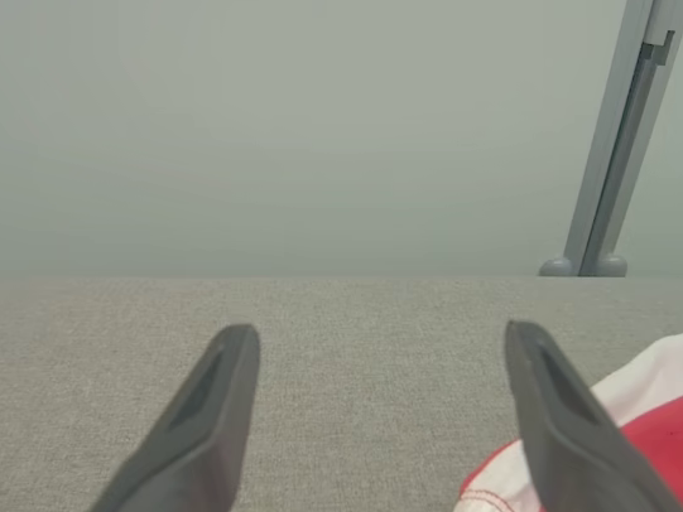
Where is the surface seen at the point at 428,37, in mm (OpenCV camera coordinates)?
(86, -213, 615)

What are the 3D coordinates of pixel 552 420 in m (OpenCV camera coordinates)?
(0.028, 0.022, 0.079)

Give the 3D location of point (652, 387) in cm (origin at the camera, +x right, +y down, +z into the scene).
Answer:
(14.7, 6.2, 28.0)

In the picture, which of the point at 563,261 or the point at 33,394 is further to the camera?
the point at 563,261

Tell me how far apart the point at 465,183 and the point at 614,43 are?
208 millimetres

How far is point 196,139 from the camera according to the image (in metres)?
0.64

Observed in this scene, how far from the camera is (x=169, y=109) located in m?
0.63

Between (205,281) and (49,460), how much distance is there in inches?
6.89

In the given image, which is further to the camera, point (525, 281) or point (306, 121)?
point (306, 121)

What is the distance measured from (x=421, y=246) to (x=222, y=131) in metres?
0.25

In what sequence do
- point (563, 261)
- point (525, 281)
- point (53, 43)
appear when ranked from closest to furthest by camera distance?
point (525, 281) < point (53, 43) < point (563, 261)

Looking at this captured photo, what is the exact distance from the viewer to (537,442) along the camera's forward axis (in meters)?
0.08

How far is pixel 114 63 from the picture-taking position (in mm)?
605

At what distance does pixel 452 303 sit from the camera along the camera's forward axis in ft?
1.30

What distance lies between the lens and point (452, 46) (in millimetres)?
620

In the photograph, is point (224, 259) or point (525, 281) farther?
point (224, 259)

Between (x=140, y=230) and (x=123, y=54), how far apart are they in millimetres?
178

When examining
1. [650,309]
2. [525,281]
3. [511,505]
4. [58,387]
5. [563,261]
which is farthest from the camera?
[563,261]

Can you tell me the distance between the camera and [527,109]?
65.6 cm

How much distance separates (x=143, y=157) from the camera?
647 mm

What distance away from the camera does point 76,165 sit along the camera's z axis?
64.5cm

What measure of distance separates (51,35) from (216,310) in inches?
14.18

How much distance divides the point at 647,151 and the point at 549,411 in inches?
28.05
